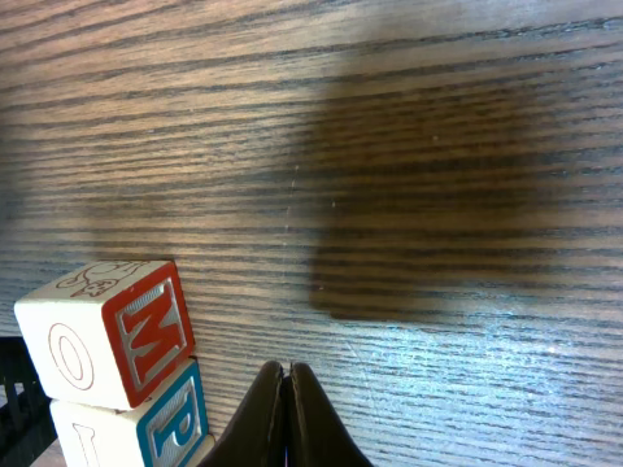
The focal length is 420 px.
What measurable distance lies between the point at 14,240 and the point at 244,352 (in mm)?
91

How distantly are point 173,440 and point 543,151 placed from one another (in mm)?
120

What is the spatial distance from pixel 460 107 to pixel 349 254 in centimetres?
4.1

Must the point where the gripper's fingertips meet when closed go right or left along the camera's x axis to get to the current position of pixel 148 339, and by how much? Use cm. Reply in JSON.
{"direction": "left", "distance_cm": 3.7}

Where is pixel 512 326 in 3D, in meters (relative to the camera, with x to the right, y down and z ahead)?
(0.045, 0.021, 0.097)

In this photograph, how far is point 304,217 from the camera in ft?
0.340

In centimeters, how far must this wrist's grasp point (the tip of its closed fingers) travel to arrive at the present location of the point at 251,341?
2.9

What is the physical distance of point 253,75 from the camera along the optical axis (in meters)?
0.096

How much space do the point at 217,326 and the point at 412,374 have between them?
0.056 metres

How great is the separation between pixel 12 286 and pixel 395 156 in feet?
0.472

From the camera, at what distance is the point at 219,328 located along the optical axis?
12.3cm

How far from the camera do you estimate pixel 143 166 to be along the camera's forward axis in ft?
0.371

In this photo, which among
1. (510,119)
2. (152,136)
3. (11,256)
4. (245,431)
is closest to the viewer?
(245,431)

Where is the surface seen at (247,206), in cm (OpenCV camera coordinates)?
(-1.7, -0.7, 10.7)

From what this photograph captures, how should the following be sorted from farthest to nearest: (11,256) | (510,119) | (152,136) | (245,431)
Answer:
(11,256) → (152,136) → (510,119) → (245,431)

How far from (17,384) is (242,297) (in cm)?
8.1

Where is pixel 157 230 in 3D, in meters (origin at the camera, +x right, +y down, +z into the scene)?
(-0.044, -0.001, 0.119)

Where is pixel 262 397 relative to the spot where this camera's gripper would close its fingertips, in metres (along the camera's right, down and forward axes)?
(-0.002, -0.005, -0.021)

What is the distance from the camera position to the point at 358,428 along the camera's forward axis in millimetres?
120

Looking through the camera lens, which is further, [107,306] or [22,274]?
[22,274]

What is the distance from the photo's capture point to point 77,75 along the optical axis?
110mm

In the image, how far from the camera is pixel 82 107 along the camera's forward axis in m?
0.113

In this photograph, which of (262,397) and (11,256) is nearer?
(262,397)

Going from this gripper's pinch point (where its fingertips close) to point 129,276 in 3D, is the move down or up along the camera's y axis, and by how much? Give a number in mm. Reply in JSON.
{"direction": "up", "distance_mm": 23}

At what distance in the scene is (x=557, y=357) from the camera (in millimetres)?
97

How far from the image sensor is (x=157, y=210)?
116mm

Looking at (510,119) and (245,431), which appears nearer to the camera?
(245,431)
